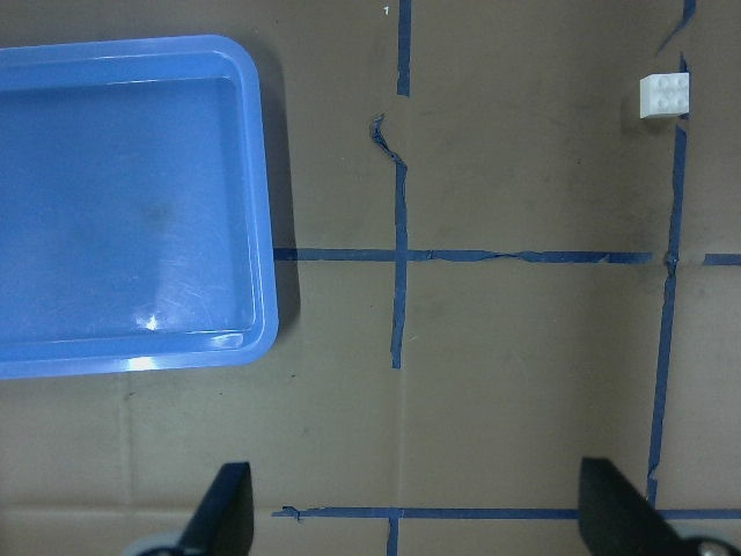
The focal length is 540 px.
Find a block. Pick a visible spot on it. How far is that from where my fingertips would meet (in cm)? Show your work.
Where the fingertips would meet: pixel (412, 472), depth: about 16.0 cm
Block: pixel (665, 92), depth: about 43.3 cm
Forward = object depth - fingertip depth = 43.3 - 16.0 = 27.3 cm
Right of the fingertips: about 22.4 cm
Down from the fingertips: about -20.8 cm
Distance = sqrt(forward^2 + right^2 + down^2) = sqrt(27.3^2 + 22.4^2 + (-20.8)^2) = 41.0 cm
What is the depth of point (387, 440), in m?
0.488
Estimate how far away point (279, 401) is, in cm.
48.4
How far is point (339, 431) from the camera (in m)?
0.487
